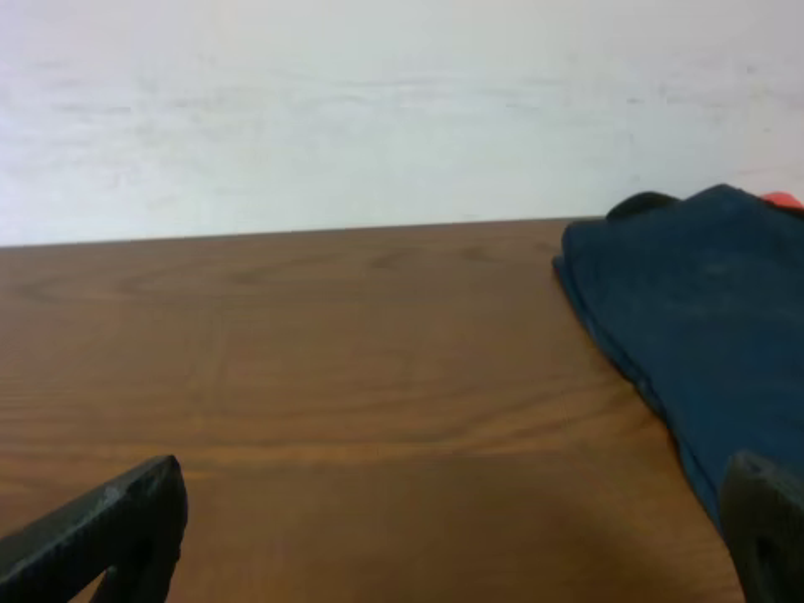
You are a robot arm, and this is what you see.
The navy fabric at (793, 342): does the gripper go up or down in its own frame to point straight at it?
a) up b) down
b
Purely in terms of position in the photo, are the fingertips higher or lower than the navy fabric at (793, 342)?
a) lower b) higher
a
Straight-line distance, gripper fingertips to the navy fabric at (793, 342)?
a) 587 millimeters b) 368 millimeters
b
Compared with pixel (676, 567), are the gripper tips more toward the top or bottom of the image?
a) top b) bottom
a
